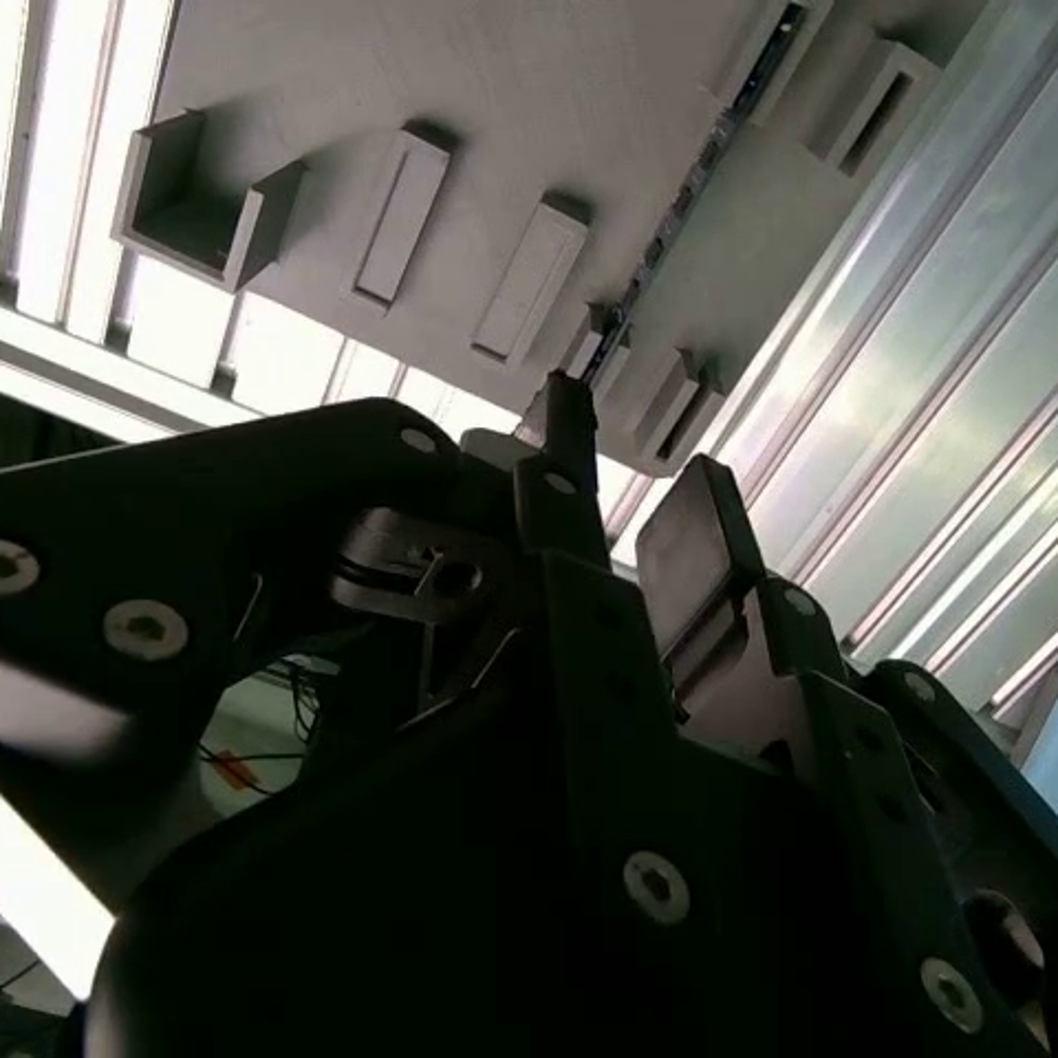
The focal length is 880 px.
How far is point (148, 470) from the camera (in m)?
0.09
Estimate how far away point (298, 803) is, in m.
0.07
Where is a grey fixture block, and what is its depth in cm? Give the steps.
Pixel: (554, 236)
Edge pixels: (493, 361), (565, 214)
Span in pixels = sqrt((565 - 493)^2 + (361 - 214)^2) = 164 px
Actual span: about 5.4 cm
Depth = focal length * actual span / span in pixels = 880 * 5.4 / 164 = 29.0 cm
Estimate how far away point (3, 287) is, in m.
0.31
